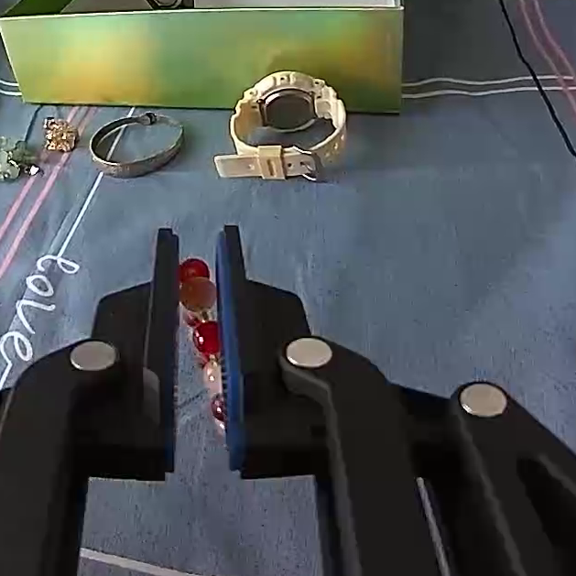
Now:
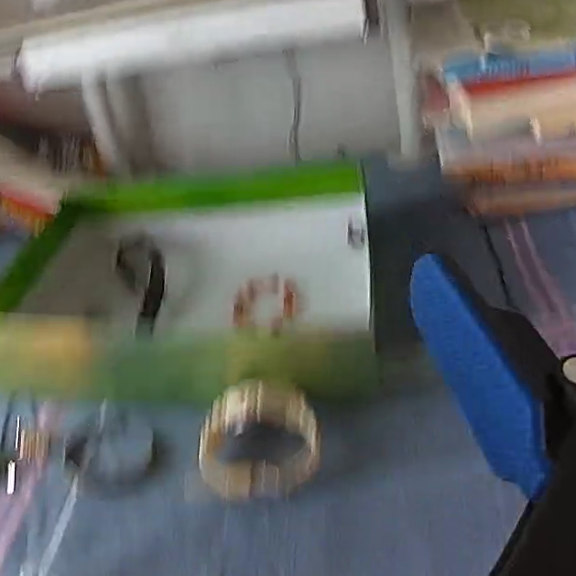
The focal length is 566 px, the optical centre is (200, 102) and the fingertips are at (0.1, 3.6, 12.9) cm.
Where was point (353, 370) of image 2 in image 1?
[381, 57]
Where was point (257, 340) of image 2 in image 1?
[291, 24]
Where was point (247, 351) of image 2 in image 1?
[280, 37]
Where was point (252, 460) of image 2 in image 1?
[281, 144]
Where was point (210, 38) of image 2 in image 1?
out of view
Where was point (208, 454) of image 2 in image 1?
[240, 127]
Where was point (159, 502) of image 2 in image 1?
[186, 187]
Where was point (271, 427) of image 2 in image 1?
[303, 99]
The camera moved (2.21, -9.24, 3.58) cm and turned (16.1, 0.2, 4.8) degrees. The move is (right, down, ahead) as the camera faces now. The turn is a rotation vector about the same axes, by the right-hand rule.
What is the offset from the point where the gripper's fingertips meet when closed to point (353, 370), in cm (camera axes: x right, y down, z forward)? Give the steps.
Match in image 1: (381, 57)
Lens distortion: too large to triangulate
Depth ≈ 29.0 cm
Right of the camera ≈ 8.8 cm
Down from the camera ≈ 15.4 cm
From the fingertips = (right, down, depth) - fingertips = (8.8, 15.4, 29.0) - (0.1, 3.6, 12.9) = (8.7, 11.8, 16.1) cm
Would closing now pinch that exact spot? no
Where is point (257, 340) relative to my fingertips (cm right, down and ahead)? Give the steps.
Match in image 1: (291, 24)
Lens distortion: too large to triangulate
Depth ≈ 29.4 cm
Right of the camera ≈ 3.2 cm
Down from the camera ≈ 13.3 cm
From the fingertips = (right, down, depth) - fingertips = (3.2, 13.3, 29.4) - (0.1, 3.6, 12.9) = (3.1, 9.7, 16.5) cm
Would closing now pinch that exact spot? no
